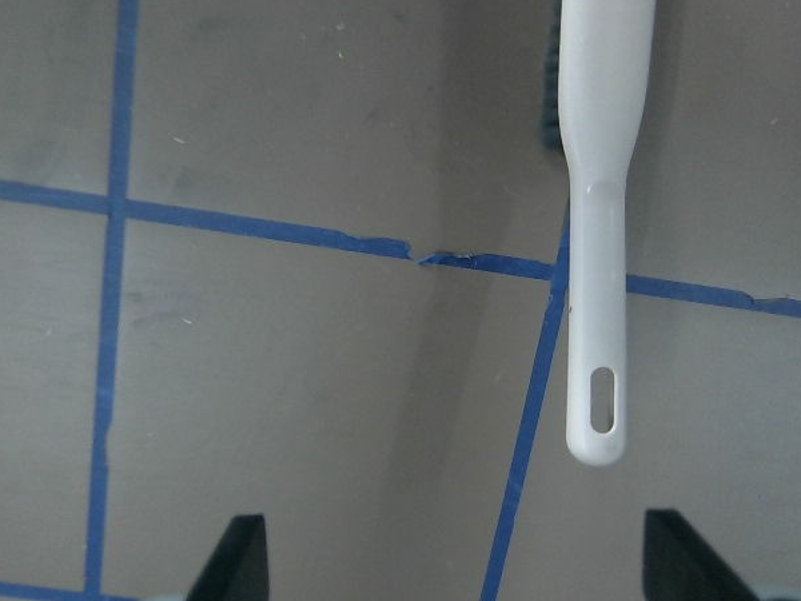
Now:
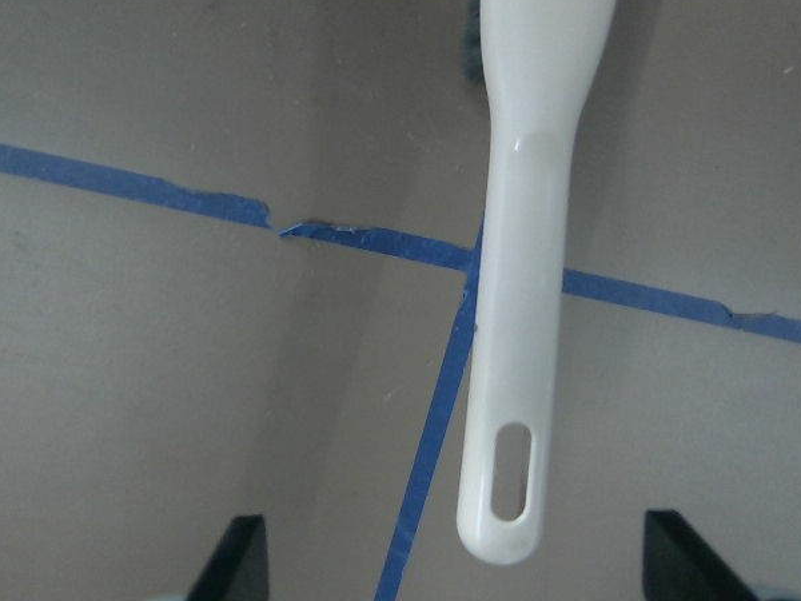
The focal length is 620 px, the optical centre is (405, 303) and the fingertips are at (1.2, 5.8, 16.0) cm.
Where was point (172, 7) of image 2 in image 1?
[346, 117]
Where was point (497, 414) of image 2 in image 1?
[590, 362]
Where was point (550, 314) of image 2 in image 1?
[620, 297]
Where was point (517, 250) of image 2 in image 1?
[594, 257]
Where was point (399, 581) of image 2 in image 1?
[512, 526]
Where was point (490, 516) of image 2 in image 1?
[591, 430]
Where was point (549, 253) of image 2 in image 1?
[616, 258]
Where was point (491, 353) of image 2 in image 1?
[583, 324]
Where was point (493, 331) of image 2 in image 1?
[582, 310]
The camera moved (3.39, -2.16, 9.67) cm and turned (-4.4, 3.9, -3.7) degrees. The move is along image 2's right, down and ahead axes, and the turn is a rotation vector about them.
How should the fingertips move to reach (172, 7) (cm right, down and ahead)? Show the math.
Match in image 1: (346, 117)
Lens distortion: small
With the camera's turn undone = (346, 117) rotated by (4.4, -3.9, 3.7) degrees = (315, 57)
Parallax in x = 315 − 172 = 143 px
Pixels from centre = 315 − 405 = -90 px
Depth = (focal length × move right − pixels from centre × move ahead) / parallax = (620 × 3.39 − (-90) × 9.67) / 143 = (2101.8 − (-870.3)) / 143 = 2972.1 / 143 = 20.8 cm
Right of the camera = (x − centre x) × depth / focal length = (172 − 405) × 20.8 / 620 = -7.8 cm
Down from the camera = (y − centre y) × depth / focal length = (7 − 303) × 20.8 / 620 = -9.9 cm
From the fingertips = (right, down, depth) − fingertips = (-7.8, -9.9, 20.8) − (1.2, 5.8, 16.0) = (-9.0, -15.7, 4.8) cm
Would the fingertips close on that exact spot? no
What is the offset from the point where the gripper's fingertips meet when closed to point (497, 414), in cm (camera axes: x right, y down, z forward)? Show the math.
Match in image 1: (590, 362)
Lens distortion: small
With the camera's turn undone = (590, 362) rotated by (4.4, -3.9, 3.7) degrees = (542, 324)
Parallax in y = 324 − 414 = -90 px
Pixels from centre = 324 − 303 = 21 px
Depth = (focal length × move down − pixels from centre × move ahead) / parallax = (620 × (-2.16) − 21 × 9.67) / (-90) = (-1339.2 − 203.07) / (-90) = -1542.27 / (-90) = 17.1 cm
Right of the camera = (x − centre x) × depth / focal length = (497 − 405) × 17.1 / 620 = 2.5 cm
Down from the camera = (y − centre y) × depth / focal length = (414 − 303) × 17.1 / 620 = 3.1 cm
From the fingertips = (right, down, depth) − fingertips = (2.5, 3.1, 17.1) − (1.2, 5.8, 16.0) = (1.3, -2.7, 1.1) cm
Would the fingertips close on that exact spot? no
